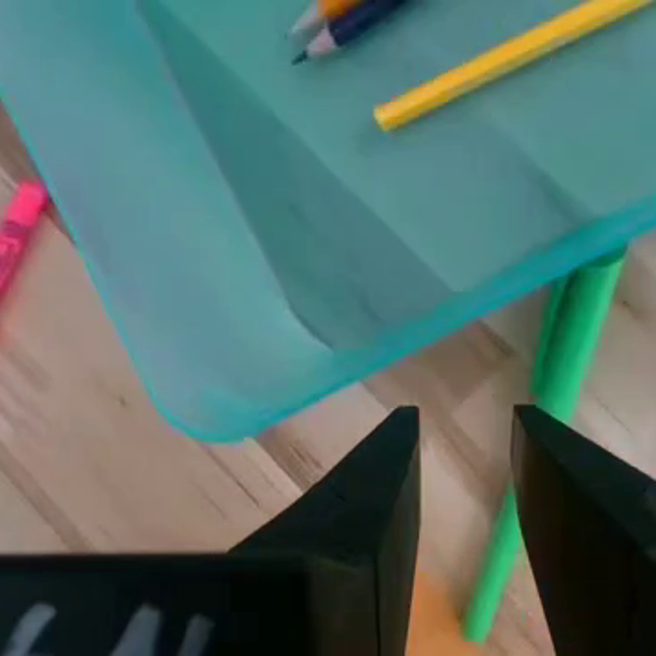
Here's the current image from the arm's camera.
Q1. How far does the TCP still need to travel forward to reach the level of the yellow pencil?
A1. Around 3.3 inches forward.

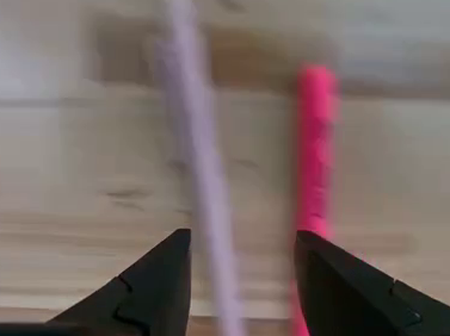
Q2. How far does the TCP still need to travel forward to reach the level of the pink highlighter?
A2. Around 0.9 inches forward.

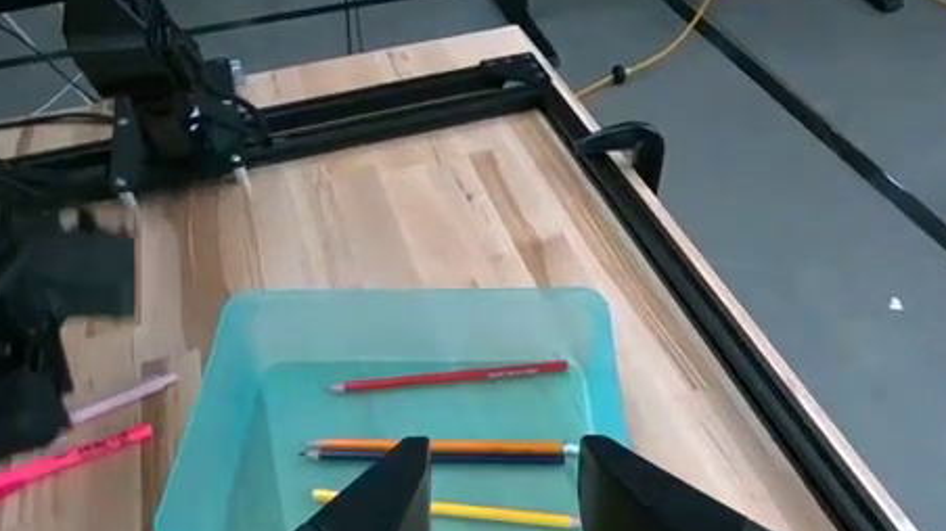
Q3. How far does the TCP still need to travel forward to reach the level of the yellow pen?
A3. Around 10.1 inches forward.

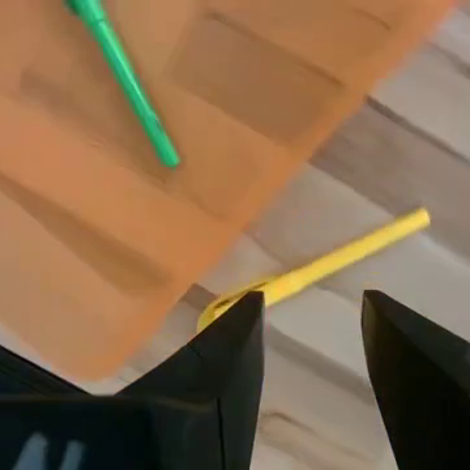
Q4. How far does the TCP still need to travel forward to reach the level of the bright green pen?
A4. Around 5.2 inches forward.

